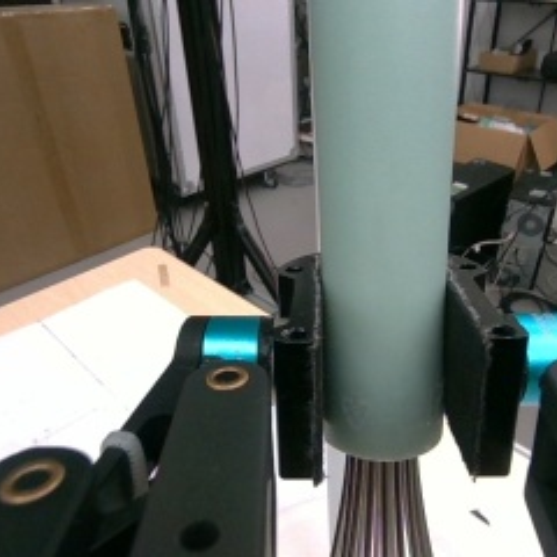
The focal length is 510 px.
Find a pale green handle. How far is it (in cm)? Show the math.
Position in the image: (384, 210)
Opposite edges: (319, 230), (449, 230)
Apparent size = 449 - 319 = 130 px
Physical size ≈ 2.4 cm
Depth = focal length * physical size / apparent size = 510 * 2.4 / 130 = 9.4 cm
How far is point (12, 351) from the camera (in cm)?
58.6
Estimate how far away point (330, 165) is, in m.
0.090
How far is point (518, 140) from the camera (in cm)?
246.6
